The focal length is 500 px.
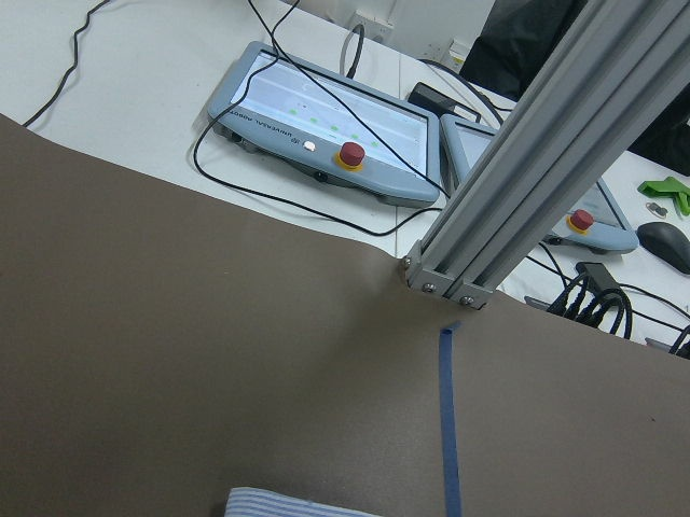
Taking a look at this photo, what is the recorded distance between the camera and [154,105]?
590 mm

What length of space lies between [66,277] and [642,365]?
1.467 ft

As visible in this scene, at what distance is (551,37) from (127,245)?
3.542 ft

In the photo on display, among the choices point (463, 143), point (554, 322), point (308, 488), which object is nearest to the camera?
point (308, 488)

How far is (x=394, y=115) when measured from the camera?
719 mm

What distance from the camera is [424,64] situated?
3.191 feet

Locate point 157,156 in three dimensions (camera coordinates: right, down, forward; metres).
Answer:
(-0.200, -0.112, 0.535)

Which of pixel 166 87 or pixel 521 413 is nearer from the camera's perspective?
pixel 521 413

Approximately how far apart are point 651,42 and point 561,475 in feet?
0.85

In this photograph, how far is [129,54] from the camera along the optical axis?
64.0cm

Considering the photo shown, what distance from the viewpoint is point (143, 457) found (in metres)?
0.24

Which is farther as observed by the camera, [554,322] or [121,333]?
[554,322]

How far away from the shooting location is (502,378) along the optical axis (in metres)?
0.36

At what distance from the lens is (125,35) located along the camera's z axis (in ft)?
2.18

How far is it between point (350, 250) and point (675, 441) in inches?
11.43

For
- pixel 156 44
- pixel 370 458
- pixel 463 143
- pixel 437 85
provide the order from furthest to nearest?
pixel 437 85 > pixel 463 143 > pixel 156 44 > pixel 370 458

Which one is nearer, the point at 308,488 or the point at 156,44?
the point at 308,488

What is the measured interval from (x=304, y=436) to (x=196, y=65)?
1.870ft

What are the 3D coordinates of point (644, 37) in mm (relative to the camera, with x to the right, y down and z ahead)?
(147, -111, 246)

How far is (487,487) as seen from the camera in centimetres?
30.0

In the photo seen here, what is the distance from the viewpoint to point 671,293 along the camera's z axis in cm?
74.1

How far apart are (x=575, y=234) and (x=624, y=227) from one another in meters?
0.12

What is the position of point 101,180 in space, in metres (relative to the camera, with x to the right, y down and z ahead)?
(-0.168, -0.056, 0.345)
